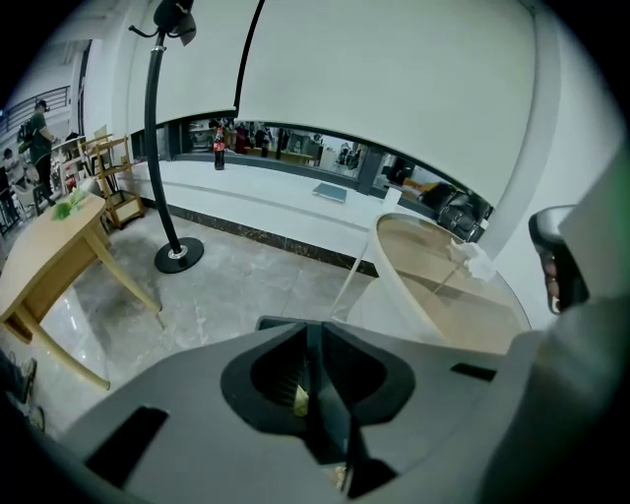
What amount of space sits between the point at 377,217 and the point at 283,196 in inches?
18.84

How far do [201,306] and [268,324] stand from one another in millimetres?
455

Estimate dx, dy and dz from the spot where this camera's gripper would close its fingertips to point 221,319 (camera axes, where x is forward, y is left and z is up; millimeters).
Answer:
(394, 374, -216)

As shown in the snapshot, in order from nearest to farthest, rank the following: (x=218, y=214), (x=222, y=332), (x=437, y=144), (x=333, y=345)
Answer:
(x=333, y=345) → (x=222, y=332) → (x=437, y=144) → (x=218, y=214)

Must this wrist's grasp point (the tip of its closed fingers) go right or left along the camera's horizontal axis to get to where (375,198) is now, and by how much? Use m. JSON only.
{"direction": "right", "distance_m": 0.358}

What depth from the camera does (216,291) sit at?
0.586 metres

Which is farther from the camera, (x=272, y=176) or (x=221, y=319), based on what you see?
(x=272, y=176)

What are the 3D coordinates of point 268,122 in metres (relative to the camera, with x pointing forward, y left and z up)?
(0.680, 0.268, 0.747)

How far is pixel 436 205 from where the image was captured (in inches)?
33.58

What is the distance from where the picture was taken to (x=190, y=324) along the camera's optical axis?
446mm

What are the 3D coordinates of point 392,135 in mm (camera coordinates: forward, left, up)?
(575, -383, 575)

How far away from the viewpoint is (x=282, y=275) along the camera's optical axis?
75.2cm

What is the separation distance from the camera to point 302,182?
2.547 ft

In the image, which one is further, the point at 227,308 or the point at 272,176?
the point at 272,176

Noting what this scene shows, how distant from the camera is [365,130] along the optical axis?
0.593m

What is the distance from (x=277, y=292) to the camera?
2.186ft

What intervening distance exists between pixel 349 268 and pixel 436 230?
20.07 inches

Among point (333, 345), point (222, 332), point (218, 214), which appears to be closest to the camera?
point (333, 345)

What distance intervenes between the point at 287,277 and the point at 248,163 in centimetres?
82.7

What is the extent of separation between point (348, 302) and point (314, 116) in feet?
3.147

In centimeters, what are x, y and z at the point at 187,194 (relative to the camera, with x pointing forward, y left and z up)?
(79.0, 86.0, 38.7)

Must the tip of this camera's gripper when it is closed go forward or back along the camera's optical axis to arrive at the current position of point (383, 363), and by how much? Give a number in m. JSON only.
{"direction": "back", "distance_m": 0.058}

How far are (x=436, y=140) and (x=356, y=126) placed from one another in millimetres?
420

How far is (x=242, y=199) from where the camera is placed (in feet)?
2.451

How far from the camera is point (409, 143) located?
57.4cm

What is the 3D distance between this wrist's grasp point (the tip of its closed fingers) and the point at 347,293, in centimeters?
68.2

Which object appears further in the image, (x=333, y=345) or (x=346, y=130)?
(x=346, y=130)
